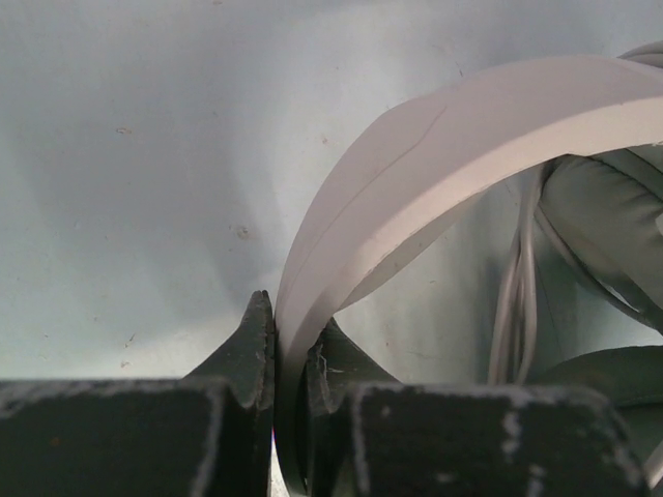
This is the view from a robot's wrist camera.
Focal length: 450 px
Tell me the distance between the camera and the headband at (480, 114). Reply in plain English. About 9.0cm.
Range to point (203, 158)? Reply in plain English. Roughly 15.4cm from the viewpoint.
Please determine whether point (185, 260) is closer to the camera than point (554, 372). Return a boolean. True
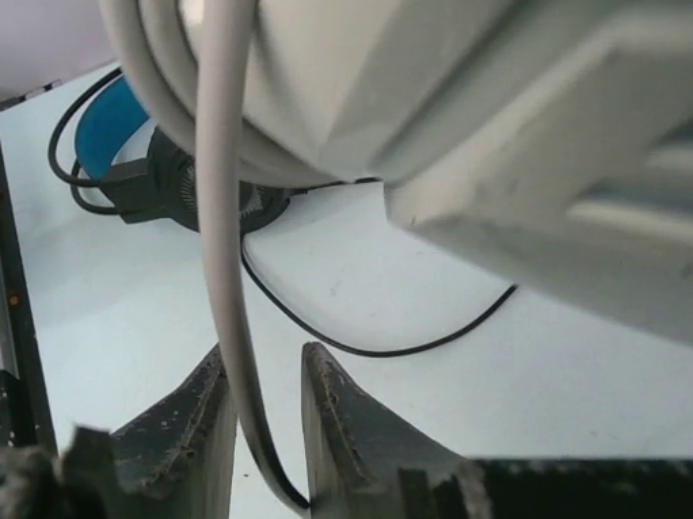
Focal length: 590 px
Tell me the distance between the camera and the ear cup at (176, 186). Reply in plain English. About 36.7cm.
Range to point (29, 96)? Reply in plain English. Roughly 57.3cm from the viewpoint.
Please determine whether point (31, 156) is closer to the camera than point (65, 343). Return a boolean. False
